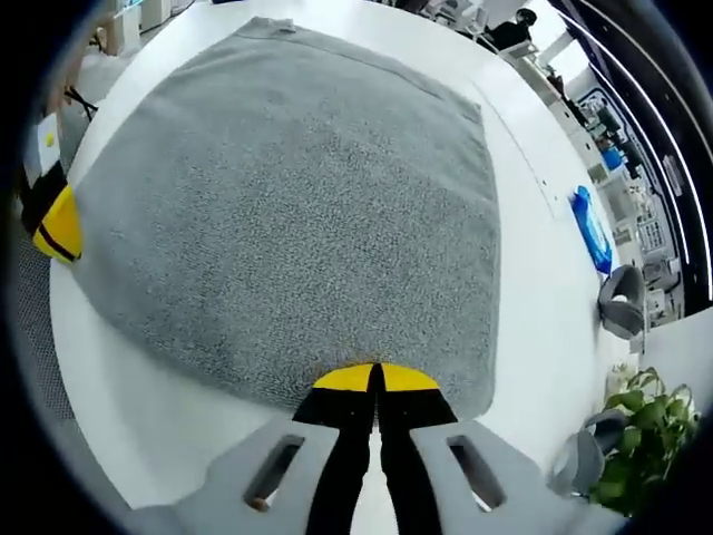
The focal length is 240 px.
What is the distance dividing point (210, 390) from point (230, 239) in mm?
81

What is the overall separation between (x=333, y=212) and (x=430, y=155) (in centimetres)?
10.2

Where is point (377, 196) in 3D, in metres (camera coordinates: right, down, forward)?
(0.005, -0.040, 0.147)

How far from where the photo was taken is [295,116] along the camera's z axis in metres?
0.142

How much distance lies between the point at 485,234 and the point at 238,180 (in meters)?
0.183

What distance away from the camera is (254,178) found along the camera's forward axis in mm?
121

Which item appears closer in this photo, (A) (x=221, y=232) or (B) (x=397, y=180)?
(A) (x=221, y=232)

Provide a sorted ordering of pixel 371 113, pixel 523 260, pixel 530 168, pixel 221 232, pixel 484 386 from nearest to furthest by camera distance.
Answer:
pixel 221 232 → pixel 484 386 → pixel 371 113 → pixel 523 260 → pixel 530 168

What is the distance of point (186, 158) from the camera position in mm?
107

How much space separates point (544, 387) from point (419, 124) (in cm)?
28.9

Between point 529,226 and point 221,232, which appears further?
point 529,226

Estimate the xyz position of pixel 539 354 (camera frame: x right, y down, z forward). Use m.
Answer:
(0.166, 0.093, 0.170)

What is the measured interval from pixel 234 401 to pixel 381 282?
0.105 metres

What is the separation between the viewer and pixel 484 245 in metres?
0.171

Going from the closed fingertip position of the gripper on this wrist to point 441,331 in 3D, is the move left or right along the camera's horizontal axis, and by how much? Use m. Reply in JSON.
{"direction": "right", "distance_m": 0.034}

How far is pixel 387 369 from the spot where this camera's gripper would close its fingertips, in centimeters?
2.8

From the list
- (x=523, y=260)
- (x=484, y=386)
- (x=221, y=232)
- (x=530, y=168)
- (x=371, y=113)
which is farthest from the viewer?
(x=530, y=168)

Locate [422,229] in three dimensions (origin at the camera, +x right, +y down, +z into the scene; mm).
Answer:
(35, -20, 153)

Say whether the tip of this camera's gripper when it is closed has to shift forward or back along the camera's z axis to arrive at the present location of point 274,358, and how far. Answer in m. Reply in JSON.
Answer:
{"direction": "back", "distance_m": 0.026}

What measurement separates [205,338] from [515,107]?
1.926ft

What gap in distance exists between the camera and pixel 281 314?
0.109m

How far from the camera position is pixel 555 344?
7.25 inches

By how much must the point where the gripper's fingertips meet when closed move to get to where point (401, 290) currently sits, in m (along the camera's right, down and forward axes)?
(0.007, -0.037, 0.007)

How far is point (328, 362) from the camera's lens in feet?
0.363

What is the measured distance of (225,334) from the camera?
0.096m

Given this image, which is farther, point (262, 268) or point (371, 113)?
point (371, 113)

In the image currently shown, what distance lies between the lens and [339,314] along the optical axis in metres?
0.120
